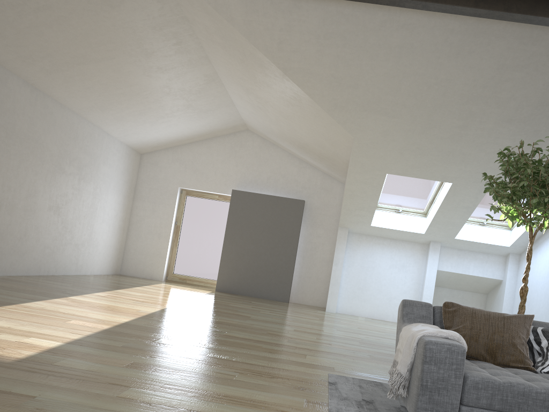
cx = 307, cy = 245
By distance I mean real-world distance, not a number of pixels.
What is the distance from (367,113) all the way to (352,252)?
3785mm

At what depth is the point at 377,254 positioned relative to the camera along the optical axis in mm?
9661

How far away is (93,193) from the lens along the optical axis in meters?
8.99

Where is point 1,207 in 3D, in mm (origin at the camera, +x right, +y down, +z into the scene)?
(-4244, -522, 6608)

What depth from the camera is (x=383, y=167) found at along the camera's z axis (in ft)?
24.5

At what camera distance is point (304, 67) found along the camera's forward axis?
5846 millimetres

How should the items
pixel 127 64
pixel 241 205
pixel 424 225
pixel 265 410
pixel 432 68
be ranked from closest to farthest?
pixel 265 410
pixel 432 68
pixel 127 64
pixel 424 225
pixel 241 205

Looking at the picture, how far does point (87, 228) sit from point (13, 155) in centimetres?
250

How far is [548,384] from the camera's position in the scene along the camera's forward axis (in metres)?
2.32

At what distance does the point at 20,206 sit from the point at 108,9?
3.22m

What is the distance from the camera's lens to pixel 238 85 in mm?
7680

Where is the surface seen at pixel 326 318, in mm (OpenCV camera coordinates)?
(321, 1244, 8126)

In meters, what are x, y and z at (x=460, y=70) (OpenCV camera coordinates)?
(1.77, -2.02, 5.50)

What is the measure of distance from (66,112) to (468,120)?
6.25m

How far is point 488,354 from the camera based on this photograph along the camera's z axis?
2772 mm

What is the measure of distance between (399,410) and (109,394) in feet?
5.53

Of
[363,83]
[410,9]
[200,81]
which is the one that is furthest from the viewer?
[200,81]

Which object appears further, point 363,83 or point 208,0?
point 363,83

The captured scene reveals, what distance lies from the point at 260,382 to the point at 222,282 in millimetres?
7321

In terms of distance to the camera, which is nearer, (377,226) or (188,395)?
(188,395)

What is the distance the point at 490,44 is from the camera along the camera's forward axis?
512 cm

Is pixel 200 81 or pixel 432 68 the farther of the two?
pixel 200 81

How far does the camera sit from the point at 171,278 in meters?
10.8
